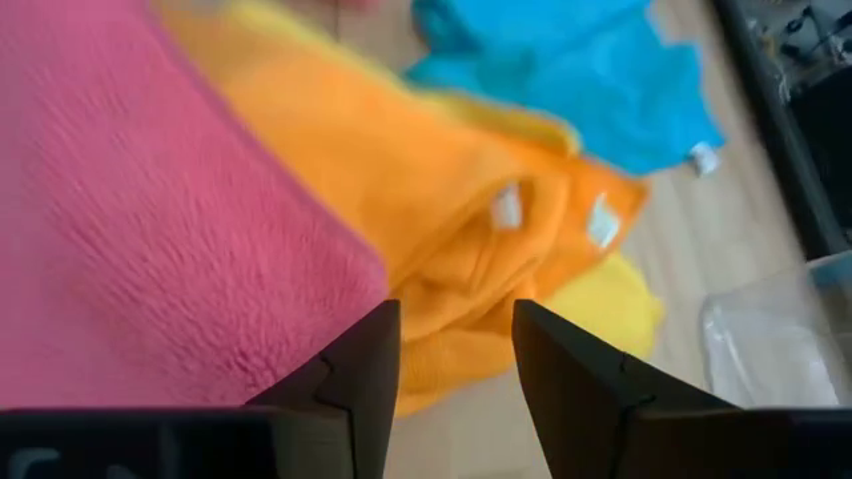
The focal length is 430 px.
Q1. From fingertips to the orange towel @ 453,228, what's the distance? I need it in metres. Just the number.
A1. 0.076

